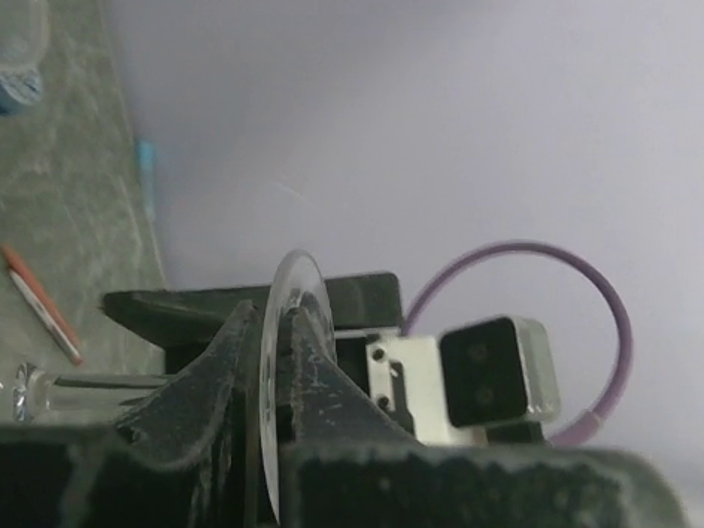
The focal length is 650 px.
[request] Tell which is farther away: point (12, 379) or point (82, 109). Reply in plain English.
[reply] Probably point (82, 109).
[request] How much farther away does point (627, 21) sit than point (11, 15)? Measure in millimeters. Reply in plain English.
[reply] 533 mm.
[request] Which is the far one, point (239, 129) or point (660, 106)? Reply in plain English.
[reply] Point (239, 129) is more distant.
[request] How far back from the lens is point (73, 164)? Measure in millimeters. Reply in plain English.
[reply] Looks like 754 mm.
